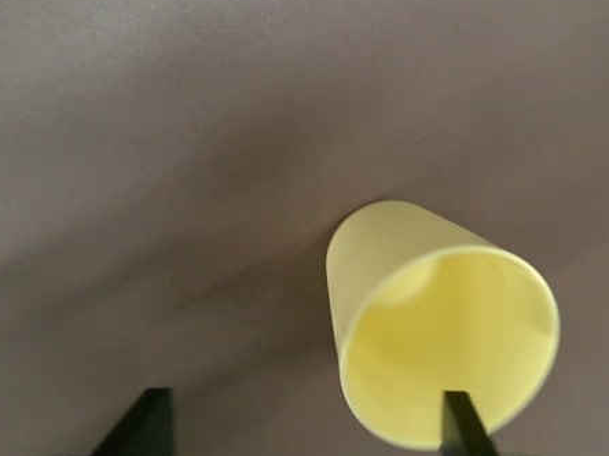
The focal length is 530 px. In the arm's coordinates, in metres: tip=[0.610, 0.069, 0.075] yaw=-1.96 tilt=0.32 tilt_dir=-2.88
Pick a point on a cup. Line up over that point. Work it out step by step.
Cup: pixel (441, 338)
Going straight down, the gripper lands at: (280, 275)
Error right in the picture ≈ 0.066 m
Error up in the picture ≈ -0.022 m
Picture right, in the arm's axes = (cos(yaw), sin(yaw)) = (cos(-1.96), sin(-1.96)) = (-0.379, -0.925)
Picture up, in the arm's axes = (-sin(yaw), cos(yaw)) = (0.925, -0.379)
Move = error right * picture right + error up * picture up = 0.066 * (-0.379, -0.925) + (-0.022) * (0.925, -0.379) = (-0.045, -0.053) m
New position = tip + move = (0.610, 0.069) + (-0.045, -0.053) = (0.565, 0.016) m
Length of the move = sqrt((-0.045)^2 + (-0.053)^2) = 0.070 m
Lined up before the move (within 0.02 m)? 0.070 >= 0.02, so no
